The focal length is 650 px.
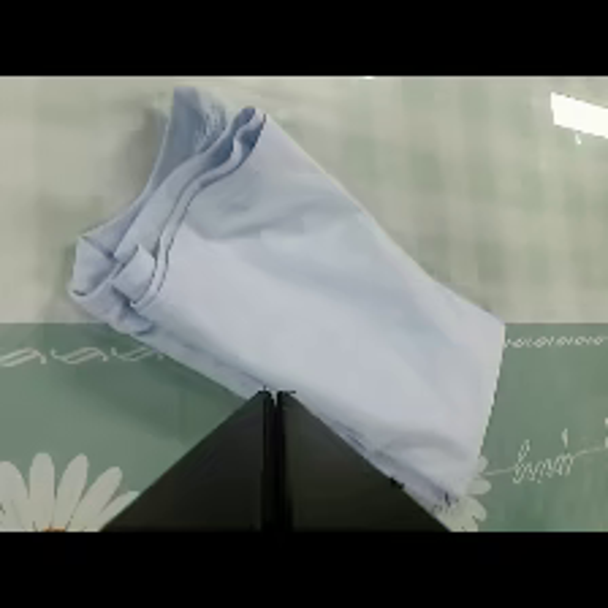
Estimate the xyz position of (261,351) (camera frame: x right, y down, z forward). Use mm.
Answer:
(-14, 24, 432)

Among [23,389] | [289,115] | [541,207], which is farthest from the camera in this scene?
[541,207]

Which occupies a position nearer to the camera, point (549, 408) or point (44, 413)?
point (44, 413)

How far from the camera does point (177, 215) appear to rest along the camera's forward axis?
1.350 feet

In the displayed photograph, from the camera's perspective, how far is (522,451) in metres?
0.579

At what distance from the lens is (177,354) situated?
1.311ft

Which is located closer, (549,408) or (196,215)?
(196,215)

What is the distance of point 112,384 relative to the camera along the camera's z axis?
1.225 ft

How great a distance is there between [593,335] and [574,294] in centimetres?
5.0

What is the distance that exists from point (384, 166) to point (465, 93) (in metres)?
0.143

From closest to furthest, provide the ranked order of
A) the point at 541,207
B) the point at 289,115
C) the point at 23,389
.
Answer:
the point at 23,389 < the point at 289,115 < the point at 541,207

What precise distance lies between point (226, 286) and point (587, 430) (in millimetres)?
422

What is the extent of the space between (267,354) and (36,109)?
20.3 centimetres

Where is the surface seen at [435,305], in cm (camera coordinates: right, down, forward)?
(12.5, -0.8, 53.5)

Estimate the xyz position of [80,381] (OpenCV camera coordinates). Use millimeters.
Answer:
(-113, 37, 363)

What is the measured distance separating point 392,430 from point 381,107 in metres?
0.261

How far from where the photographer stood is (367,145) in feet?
1.702

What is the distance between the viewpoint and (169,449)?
0.388 m

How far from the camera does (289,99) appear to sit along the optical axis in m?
0.479

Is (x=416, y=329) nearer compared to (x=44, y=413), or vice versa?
(x=44, y=413)

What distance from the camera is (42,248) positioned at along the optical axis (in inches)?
14.20

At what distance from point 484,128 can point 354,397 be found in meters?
0.307

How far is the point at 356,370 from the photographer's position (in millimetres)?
470
